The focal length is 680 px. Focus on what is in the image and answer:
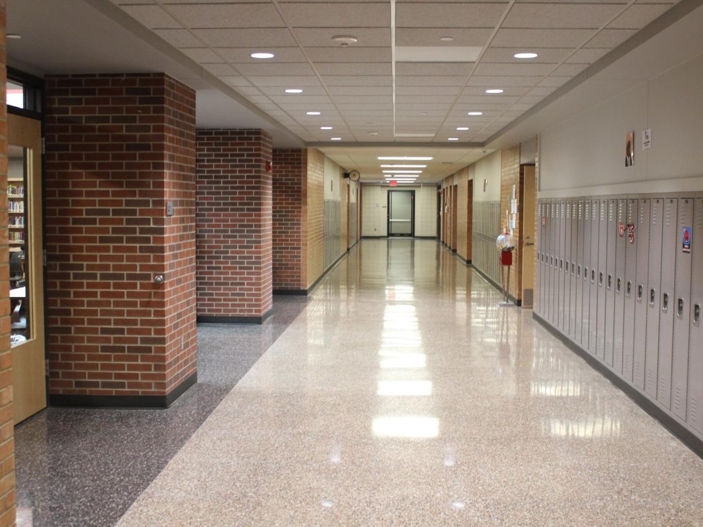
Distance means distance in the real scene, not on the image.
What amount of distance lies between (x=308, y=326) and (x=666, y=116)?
17.3ft

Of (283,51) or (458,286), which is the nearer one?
(283,51)

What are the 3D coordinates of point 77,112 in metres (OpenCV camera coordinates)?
(-2.13, -1.17, 5.29)

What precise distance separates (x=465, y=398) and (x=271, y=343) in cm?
292

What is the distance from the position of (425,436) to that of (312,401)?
1.17 m

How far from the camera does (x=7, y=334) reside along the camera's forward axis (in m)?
2.75

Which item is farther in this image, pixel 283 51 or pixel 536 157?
pixel 536 157

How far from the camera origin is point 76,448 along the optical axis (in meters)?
4.41

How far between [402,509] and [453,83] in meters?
3.93

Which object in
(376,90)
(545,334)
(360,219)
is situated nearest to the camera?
(376,90)

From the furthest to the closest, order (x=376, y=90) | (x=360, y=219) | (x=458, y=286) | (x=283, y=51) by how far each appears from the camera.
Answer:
(x=360, y=219) → (x=458, y=286) → (x=376, y=90) → (x=283, y=51)

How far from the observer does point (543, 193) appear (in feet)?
29.5

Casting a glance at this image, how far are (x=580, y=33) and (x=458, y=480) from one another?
2.85 meters

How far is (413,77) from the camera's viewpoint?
581 centimetres

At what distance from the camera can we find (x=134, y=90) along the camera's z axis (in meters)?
5.27

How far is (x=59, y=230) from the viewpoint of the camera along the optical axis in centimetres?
531

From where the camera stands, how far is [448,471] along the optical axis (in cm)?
399

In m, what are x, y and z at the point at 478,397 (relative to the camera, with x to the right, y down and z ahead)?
(1.05, 1.11, 5.59)

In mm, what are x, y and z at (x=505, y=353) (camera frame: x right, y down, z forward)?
(1665, 975, 7292)

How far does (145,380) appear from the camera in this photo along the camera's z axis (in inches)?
211

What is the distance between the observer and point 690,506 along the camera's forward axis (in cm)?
352

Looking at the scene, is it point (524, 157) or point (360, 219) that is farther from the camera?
point (360, 219)

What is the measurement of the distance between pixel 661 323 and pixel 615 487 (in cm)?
160
